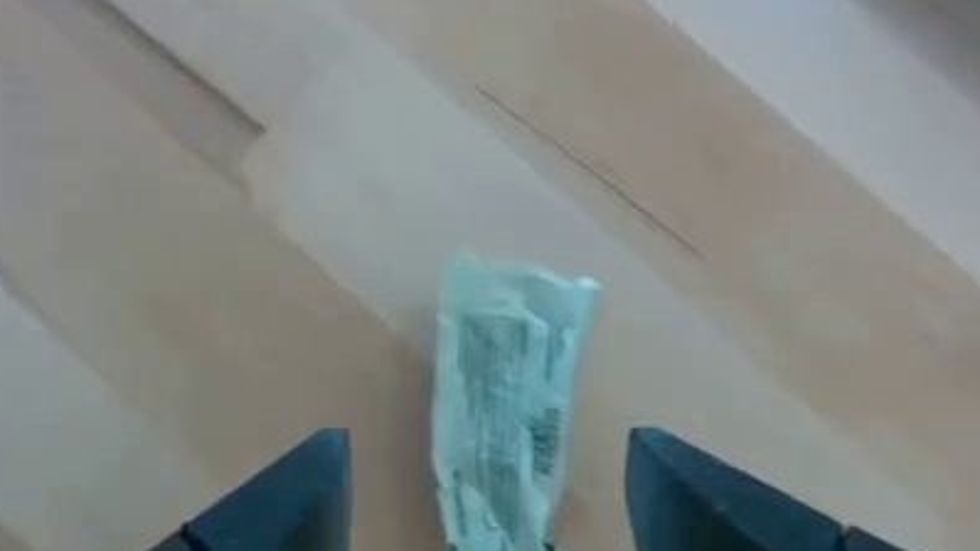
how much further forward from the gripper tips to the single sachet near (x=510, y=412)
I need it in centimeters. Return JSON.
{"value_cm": 3.9}
